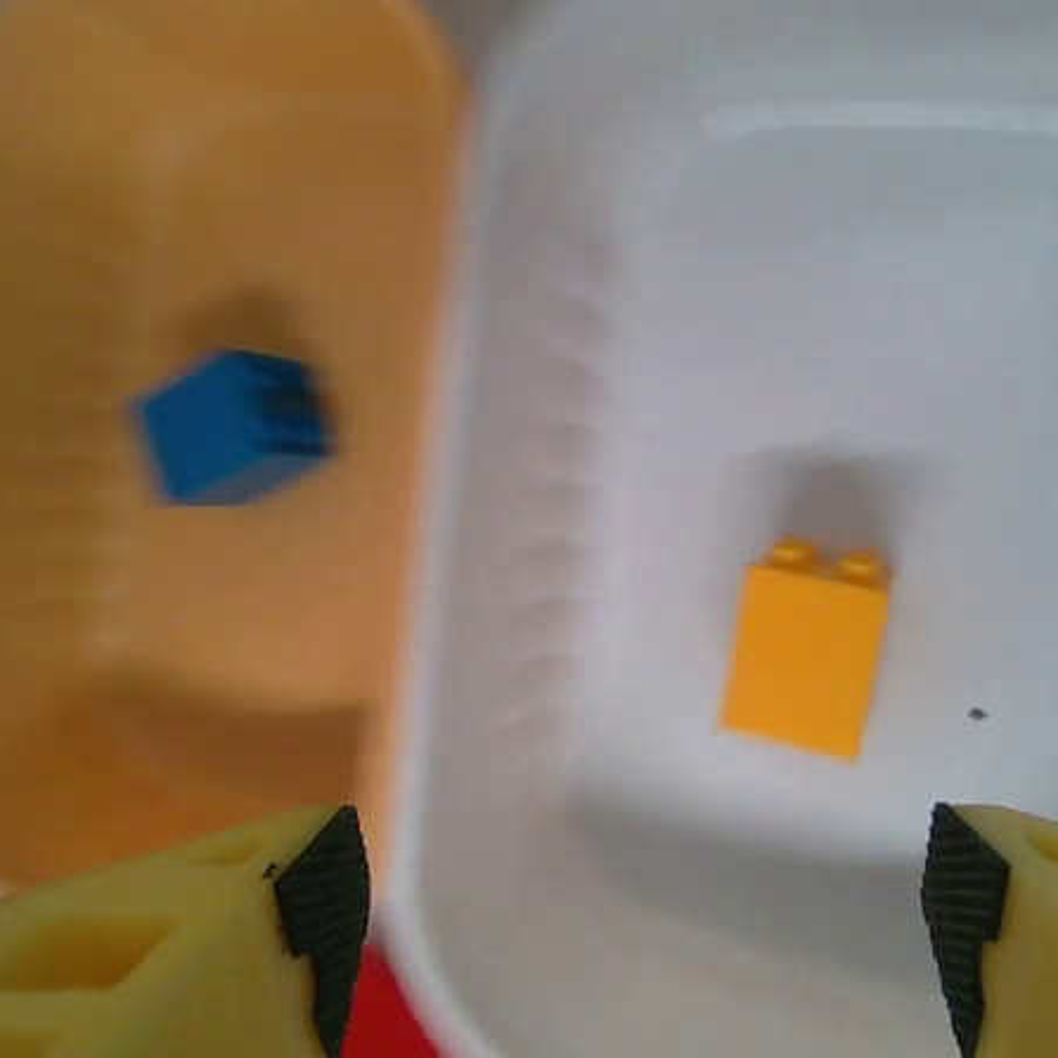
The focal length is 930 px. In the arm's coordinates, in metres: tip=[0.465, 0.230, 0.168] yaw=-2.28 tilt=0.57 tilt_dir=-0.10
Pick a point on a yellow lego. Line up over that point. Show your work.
Yellow lego: at (813, 618)
Where the gripper would land: (830, 666)
Offset right in the image ≈ -0.005 m
Offset up in the image ≈ 0.010 m
Image right, in the arm's axes = (cos(yaw), sin(yaw)) = (cos(-2.28), sin(-2.28)) = (-0.651, -0.759)
Image up, in the arm's axes = (-sin(yaw), cos(yaw)) = (0.759, -0.651)
Move = offset right * image right + offset up * image up = -0.005 * (-0.651, -0.759) + 0.010 * (0.759, -0.651) = (0.011, -0.003) m
New position = tip + move = (0.465, 0.230) + (0.011, -0.003) = (0.476, 0.227) m
Length of the move = sqrt(0.011^2 + (-0.003)^2) = 0.011 m
Lined up already (within 0.02 m)? 0.011 < 0.02, so yes
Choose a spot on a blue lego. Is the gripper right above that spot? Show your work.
Blue lego: at (233, 429)
Where the gripper would land: (830, 666)
Offset right in the image ≈ -0.159 m
Offset up in the image ≈ 0.057 m
Image right, in the arm's axes = (cos(yaw), sin(yaw)) = (cos(-2.28), sin(-2.28)) = (-0.651, -0.759)
Image up, in the arm's axes = (-sin(yaw), cos(yaw)) = (0.759, -0.651)
Move = offset right * image right + offset up * image up = -0.159 * (-0.651, -0.759) + 0.057 * (0.759, -0.651) = (0.147, 0.084) m
New position = tip + move = (0.465, 0.230) + (0.147, 0.084) = (0.612, 0.314) m
Length of the move = sqrt(0.147^2 + 0.084^2) = 0.169 m
Lined up (within 0.02 m)? 0.169 >= 0.02, so no
